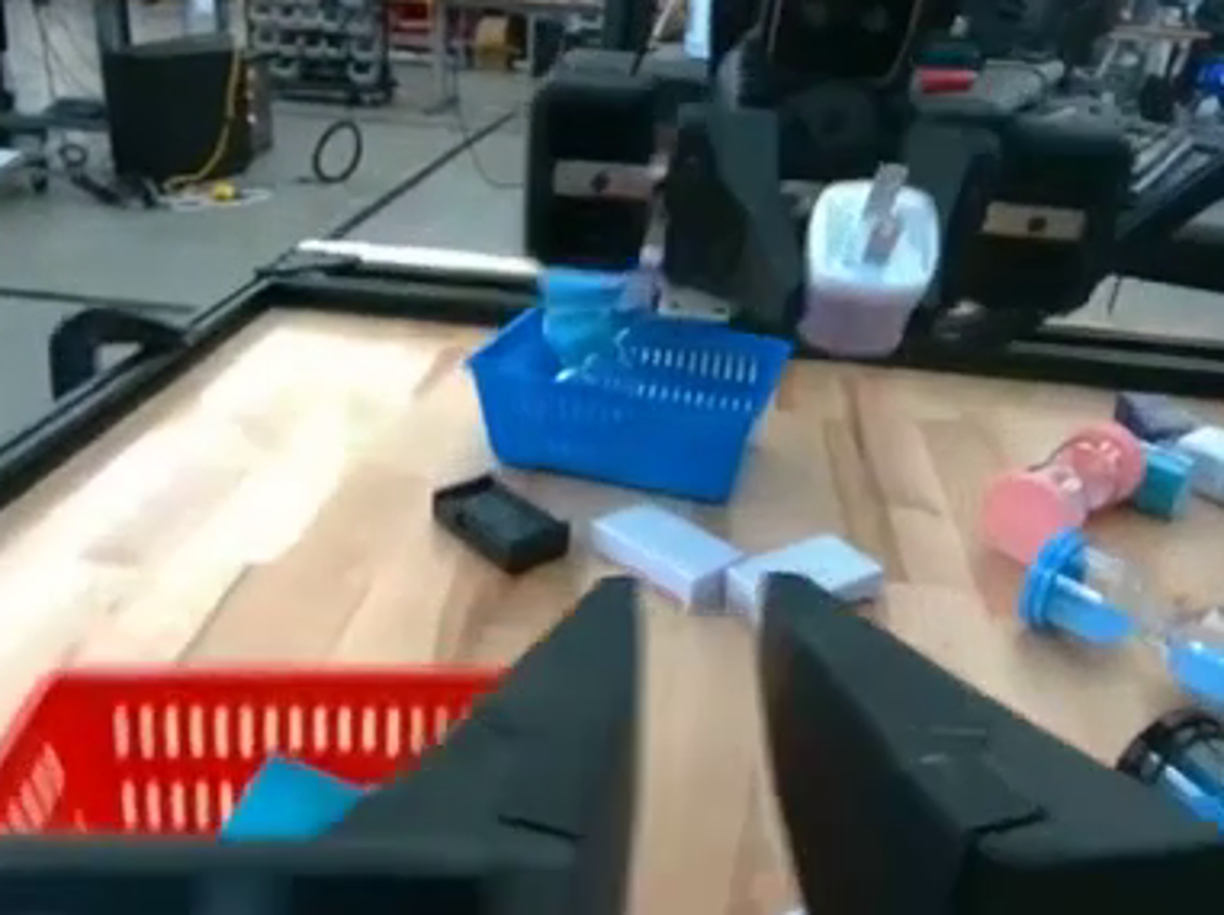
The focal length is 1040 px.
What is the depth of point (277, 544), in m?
0.467
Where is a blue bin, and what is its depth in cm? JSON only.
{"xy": [640, 425], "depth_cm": 51.4}
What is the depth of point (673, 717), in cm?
37.7
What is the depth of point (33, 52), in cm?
452.9
